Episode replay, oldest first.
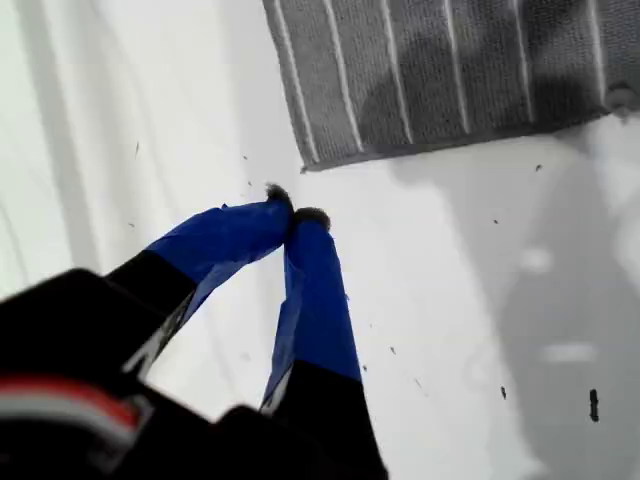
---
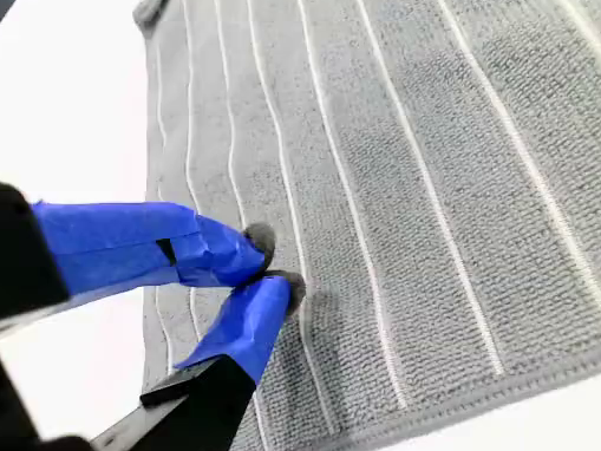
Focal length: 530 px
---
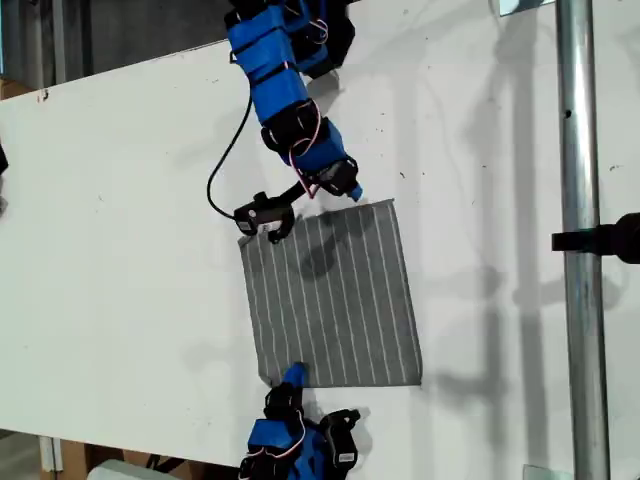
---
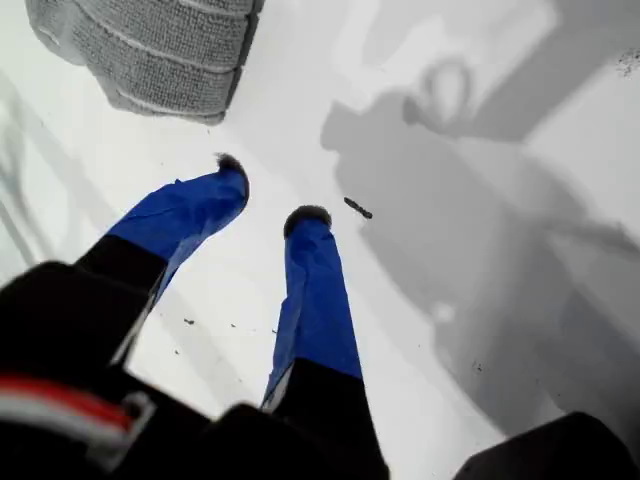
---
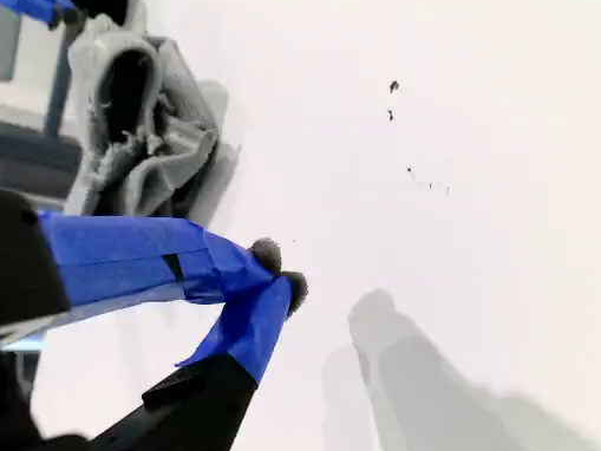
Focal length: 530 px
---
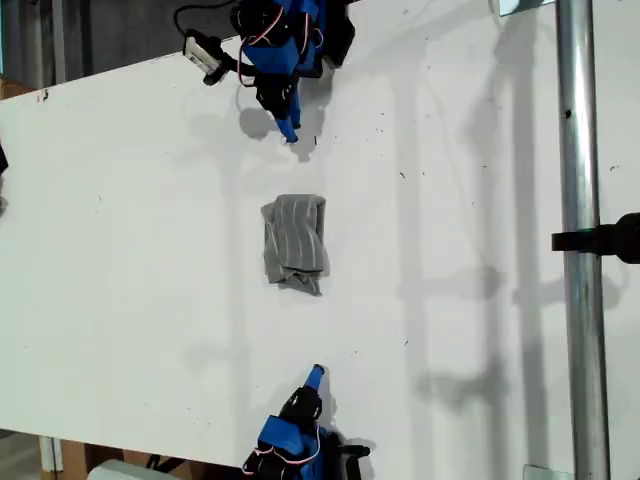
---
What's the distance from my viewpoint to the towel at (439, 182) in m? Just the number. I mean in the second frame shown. 0.142
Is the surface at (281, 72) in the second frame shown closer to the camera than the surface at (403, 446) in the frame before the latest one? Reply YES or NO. NO.
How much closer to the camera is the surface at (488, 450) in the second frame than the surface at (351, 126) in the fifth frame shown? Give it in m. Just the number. 0.055
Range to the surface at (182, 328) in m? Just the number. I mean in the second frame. 0.197
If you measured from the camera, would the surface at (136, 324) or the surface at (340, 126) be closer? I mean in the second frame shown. surface at (340, 126)
